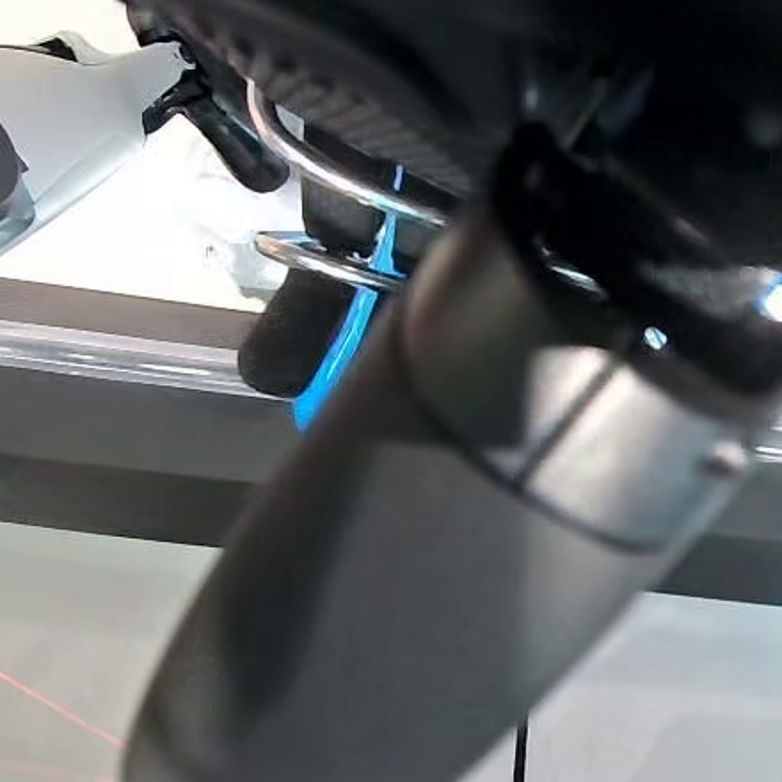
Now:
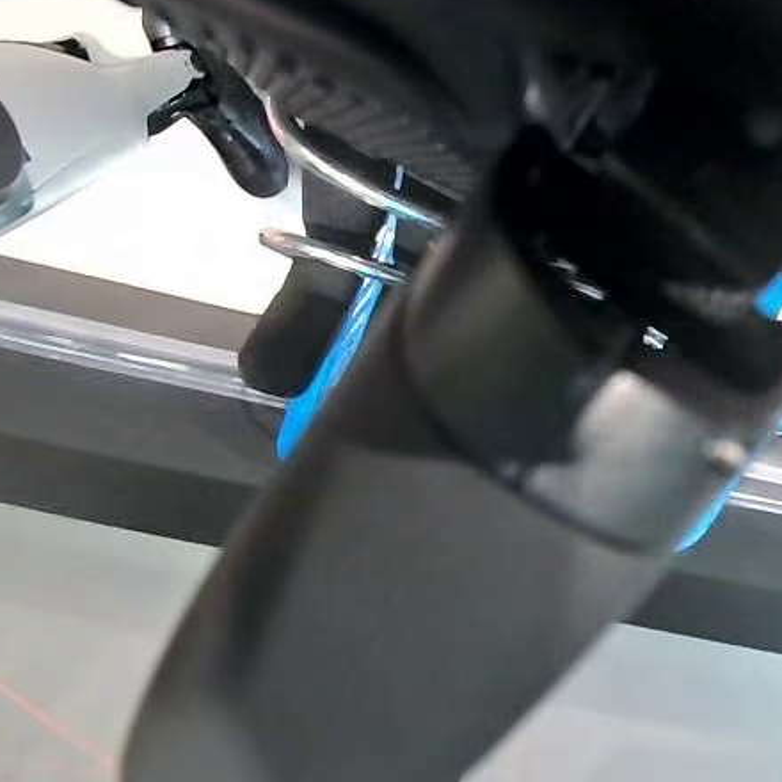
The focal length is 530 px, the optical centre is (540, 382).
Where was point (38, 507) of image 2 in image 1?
[77, 524]
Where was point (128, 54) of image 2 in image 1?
[115, 50]
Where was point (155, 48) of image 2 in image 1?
[142, 42]
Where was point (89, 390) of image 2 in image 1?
[113, 402]
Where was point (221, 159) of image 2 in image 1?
[218, 152]
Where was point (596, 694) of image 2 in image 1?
[644, 665]
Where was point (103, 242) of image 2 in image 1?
[112, 255]
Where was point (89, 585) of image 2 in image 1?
[134, 596]
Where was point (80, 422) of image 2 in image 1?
[108, 435]
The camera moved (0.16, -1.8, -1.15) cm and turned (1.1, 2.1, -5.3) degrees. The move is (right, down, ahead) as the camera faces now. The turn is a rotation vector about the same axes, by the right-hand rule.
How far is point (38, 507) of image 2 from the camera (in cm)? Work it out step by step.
Same point in image 1: (77, 524)
Lens distortion: small
Corrected for the turn = (77, 524) rotated by (-1.1, -2.1, 5.3) degrees = (27, 494)
Disparity in y = 494 - 507 = -13 px
Pixels from centre = 494 - 382 = 112 px
Depth = (focal length · move down - pixels from centre · move ahead) / disparity = (530 · (-1.8) - 112 · (-1.15)) / (-13) = (-954 - (-128.8)) / (-13) = -825.2 / (-13) = 63.5 cm
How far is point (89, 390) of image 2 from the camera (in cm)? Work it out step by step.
Same point in image 1: (113, 402)
Lens distortion: small
Corrected for the turn = (113, 402) rotated by (-1.1, -2.1, 5.3) degrees = (79, 371)
Disparity in y = 371 - 390 = -19 px
Pixels from centre = 371 - 382 = -11 px
Depth = (focal length · move down - pixels from centre · move ahead) / disparity = (530 · (-1.8) - (-11) · (-1.15)) / (-19) = (-954 - 12.65) / (-19) = -966.65 / (-19) = 50.9 cm
